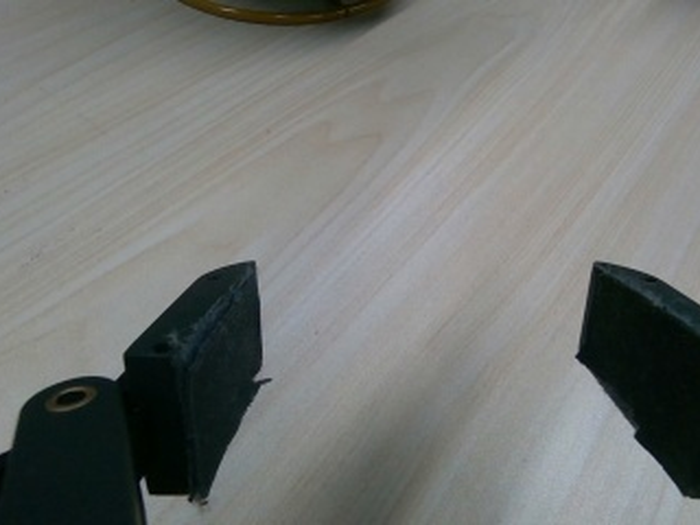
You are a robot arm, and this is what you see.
Quick one: depth of the spot at (366, 331)? Reply in plain English.
The spot at (366, 331) lies at roughly 6.3 inches from the camera.
Please determine how far apart the spot at (211, 29) and the spot at (416, 75) are. Reply in plain English.
The actual distance between the spot at (211, 29) and the spot at (416, 75) is close to 4.3 inches.
How far is the spot at (416, 75) from me, looking through this camera? Reply in plain English.
The spot at (416, 75) lies at roughly 9.2 inches from the camera.
